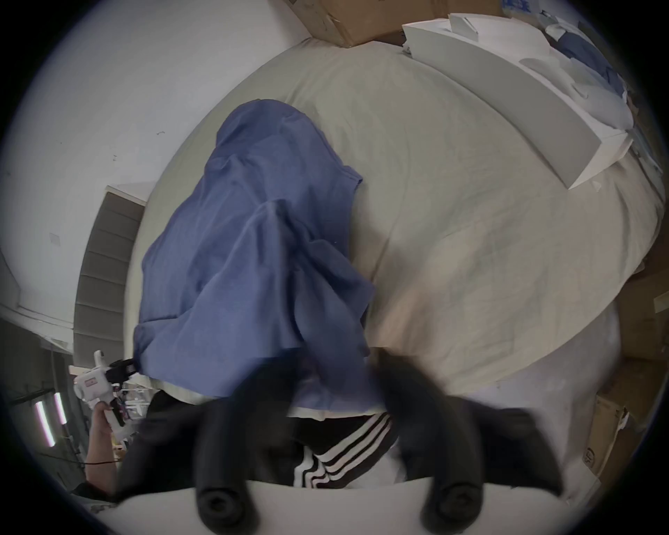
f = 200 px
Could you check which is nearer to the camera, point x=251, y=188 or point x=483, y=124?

point x=483, y=124

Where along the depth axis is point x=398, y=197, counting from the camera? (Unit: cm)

approx. 13.8cm

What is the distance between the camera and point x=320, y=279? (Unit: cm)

approx. 11.5cm

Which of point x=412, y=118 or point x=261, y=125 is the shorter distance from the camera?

point x=412, y=118

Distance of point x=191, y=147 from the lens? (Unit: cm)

approx. 54.0cm

